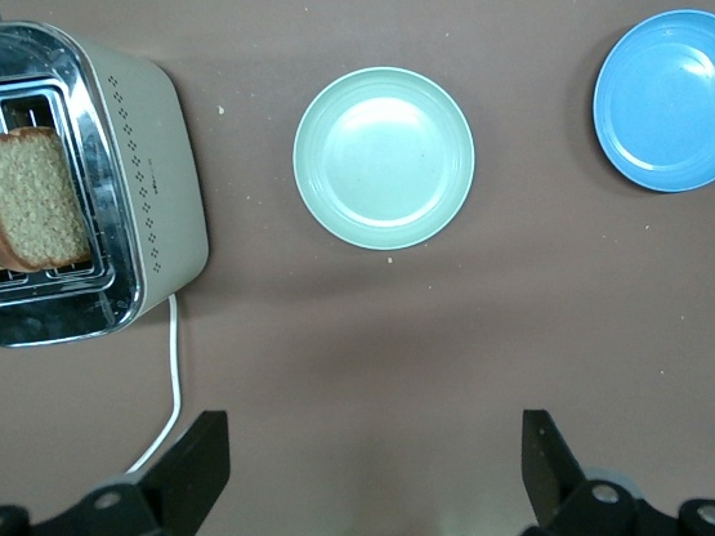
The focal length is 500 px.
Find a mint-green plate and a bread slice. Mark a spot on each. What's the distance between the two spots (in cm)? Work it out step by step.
Mint-green plate: pixel (383, 152), depth: about 56.7 cm
Bread slice: pixel (39, 233), depth: about 36.8 cm
Difference across the image: about 26.3 cm
Depth difference = 56.7 - 36.8 = 19.9 cm
Distance = sqrt(difference across the image^2 + depth difference^2) = sqrt(26.3^2 + 19.9^2) = 33.0 cm
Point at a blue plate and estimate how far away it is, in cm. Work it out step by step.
Position in the image: (680, 84)
Edges: (679, 10), (679, 191)
Span in the image = 191 - 10 = 181 px
True span: about 20.0 cm
Depth = focal length * true span / span in the image = 500 * 20.0 / 181 = 55.2 cm
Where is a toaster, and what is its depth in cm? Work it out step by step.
Position in the image: (111, 105)
Edges: (100, 45), (100, 334)
Span in the image = 334 - 45 = 289 px
True span: about 23.9 cm
Depth = focal length * true span / span in the image = 500 * 23.9 / 289 = 41.3 cm
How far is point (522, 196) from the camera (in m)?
0.590
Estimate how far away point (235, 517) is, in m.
0.641
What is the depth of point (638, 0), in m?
0.558
